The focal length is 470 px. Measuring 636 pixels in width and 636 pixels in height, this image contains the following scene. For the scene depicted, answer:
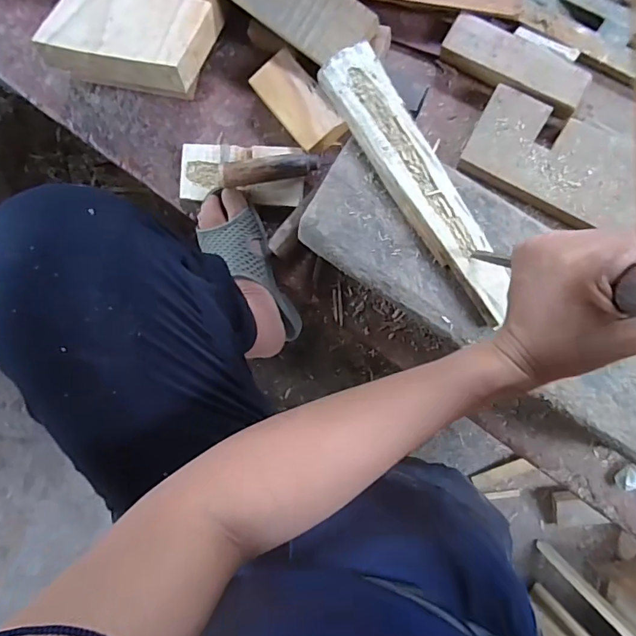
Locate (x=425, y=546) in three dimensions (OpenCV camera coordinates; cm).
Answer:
(7.6, 15.9, 32.5)

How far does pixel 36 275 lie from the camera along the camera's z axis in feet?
0.827

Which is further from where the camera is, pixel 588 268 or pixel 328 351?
pixel 328 351

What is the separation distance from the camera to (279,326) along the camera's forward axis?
2.176ft

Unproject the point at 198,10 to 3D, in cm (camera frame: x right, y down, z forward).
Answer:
(-15.1, -39.2, 59.2)

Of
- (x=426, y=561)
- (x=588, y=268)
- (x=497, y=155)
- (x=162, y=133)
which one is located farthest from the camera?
(x=162, y=133)

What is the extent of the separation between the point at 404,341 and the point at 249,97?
40.6 centimetres

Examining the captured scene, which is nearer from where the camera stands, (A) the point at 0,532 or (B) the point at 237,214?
(B) the point at 237,214

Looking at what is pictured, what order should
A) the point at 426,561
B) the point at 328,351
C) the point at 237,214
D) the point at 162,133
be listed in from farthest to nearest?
the point at 328,351 > the point at 162,133 > the point at 237,214 > the point at 426,561

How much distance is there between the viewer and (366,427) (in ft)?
0.897

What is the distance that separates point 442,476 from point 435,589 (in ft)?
0.595

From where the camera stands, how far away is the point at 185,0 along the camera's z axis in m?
0.598

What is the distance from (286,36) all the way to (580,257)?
50.2 cm

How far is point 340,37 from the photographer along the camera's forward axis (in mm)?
566

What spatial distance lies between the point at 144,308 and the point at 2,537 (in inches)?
58.52

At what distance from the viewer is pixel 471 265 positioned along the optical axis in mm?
441

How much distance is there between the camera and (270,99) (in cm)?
60.8

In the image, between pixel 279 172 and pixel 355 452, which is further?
pixel 279 172

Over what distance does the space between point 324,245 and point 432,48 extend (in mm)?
325

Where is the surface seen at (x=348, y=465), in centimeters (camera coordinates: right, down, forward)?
(1.8, 8.5, 27.0)

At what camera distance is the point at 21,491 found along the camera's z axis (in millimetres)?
1396

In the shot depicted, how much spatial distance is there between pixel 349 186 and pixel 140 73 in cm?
32.3

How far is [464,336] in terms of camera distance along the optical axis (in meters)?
0.465
